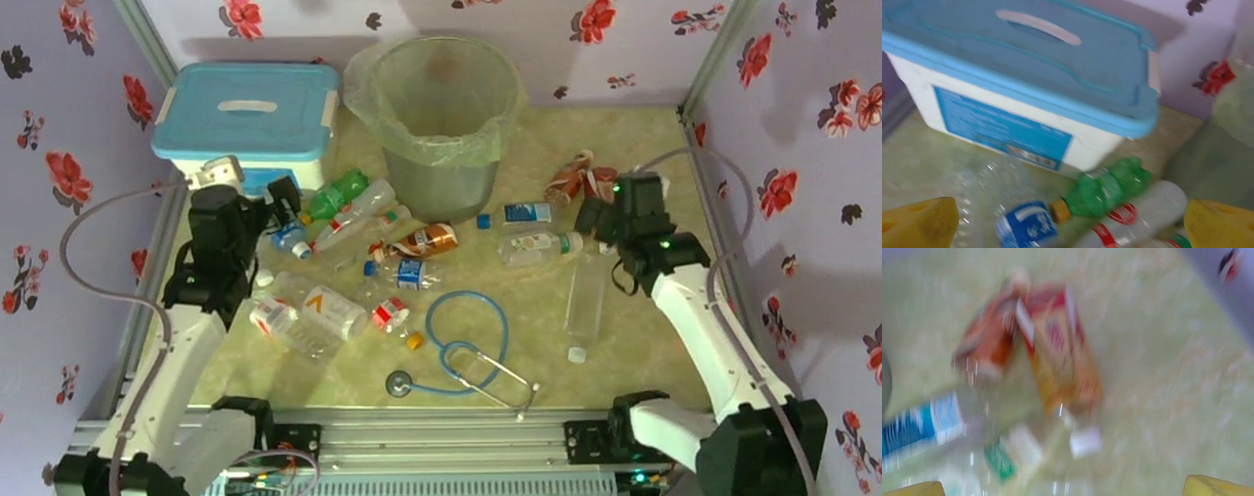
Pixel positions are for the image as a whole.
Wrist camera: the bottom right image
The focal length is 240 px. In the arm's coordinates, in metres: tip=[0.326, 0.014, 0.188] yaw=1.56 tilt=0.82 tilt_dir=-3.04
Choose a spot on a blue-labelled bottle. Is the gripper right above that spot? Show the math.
Blue-labelled bottle: at (915, 426)
Going straight down, the gripper lands at: (1082, 490)
Gap right in the picture: about -0.158 m
Gap up in the picture: about 0.061 m
Picture right, in the arm's axes = (cos(yaw), sin(yaw)) = (cos(1.56), sin(1.56)) = (0.011, 1.000)
Picture up, in the arm's axes = (-sin(yaw), cos(yaw)) = (-1.000, 0.011)
Move = gap right * picture right + gap up * picture up = -0.158 * (0.011, 1.000) + 0.061 * (-1.000, 0.011) = (-0.063, -0.157) m
Target = tip + move = (0.326, 0.014) + (-0.063, -0.157) = (0.263, -0.143) m
Distance to move = sqrt((-0.063)^2 + (-0.157)^2) = 0.169 m
Lined up (within 0.02 m)? 0.169 >= 0.02, so no
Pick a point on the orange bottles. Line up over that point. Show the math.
Orange bottles: at (1060, 352)
Going straight down, the gripper lands at: (1082, 490)
Gap right in the picture: about -0.011 m
Gap up in the picture: about 0.127 m
Picture right, in the arm's axes = (cos(yaw), sin(yaw)) = (cos(1.56), sin(1.56)) = (0.011, 1.000)
Picture up, in the arm's axes = (-sin(yaw), cos(yaw)) = (-1.000, 0.011)
Move = gap right * picture right + gap up * picture up = -0.011 * (0.011, 1.000) + 0.127 * (-1.000, 0.011) = (-0.127, -0.010) m
Target = tip + move = (0.326, 0.014) + (-0.127, -0.010) = (0.199, 0.004) m
Distance to move = sqrt((-0.127)^2 + (-0.010)^2) = 0.127 m
Lined up already (within 0.02 m)? 0.127 >= 0.02, so no
